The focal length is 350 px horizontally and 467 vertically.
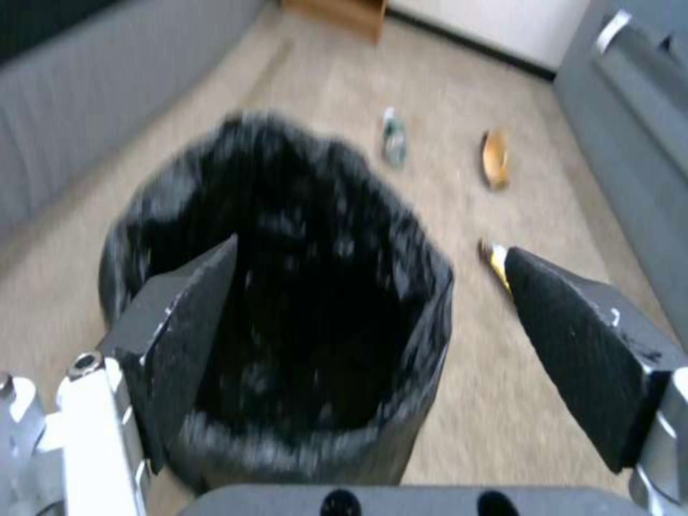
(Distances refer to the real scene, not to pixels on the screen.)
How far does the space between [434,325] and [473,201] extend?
71.0 centimetres

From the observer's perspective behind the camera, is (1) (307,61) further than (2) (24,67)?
Yes

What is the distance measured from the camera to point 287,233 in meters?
0.40

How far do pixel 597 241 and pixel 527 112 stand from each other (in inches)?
22.71

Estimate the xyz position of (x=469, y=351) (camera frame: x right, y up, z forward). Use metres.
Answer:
(0.221, -0.125, 0.626)

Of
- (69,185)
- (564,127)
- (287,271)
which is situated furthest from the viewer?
(564,127)

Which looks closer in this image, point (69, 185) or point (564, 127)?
point (69, 185)

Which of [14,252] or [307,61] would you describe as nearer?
[14,252]

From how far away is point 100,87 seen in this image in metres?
0.62

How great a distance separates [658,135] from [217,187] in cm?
115.3

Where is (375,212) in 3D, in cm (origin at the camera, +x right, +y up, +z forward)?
(2.9, 3.4, 34.7)

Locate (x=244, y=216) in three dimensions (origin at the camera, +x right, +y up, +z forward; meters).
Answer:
(-0.107, 0.033, 0.369)

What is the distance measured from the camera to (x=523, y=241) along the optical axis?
86.3 cm

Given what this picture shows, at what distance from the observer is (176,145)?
2.454ft

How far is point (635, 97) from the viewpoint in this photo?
3.429ft

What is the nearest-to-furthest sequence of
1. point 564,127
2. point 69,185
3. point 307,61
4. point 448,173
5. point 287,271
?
point 287,271, point 69,185, point 448,173, point 307,61, point 564,127

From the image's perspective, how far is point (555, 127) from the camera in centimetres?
133.3

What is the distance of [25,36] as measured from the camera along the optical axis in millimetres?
481

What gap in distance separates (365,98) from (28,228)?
852 mm

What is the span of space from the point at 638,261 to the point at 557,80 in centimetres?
90.5

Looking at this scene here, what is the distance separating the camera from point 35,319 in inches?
18.52

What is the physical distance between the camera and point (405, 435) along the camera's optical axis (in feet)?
0.75

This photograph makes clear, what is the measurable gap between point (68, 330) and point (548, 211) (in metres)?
1.08
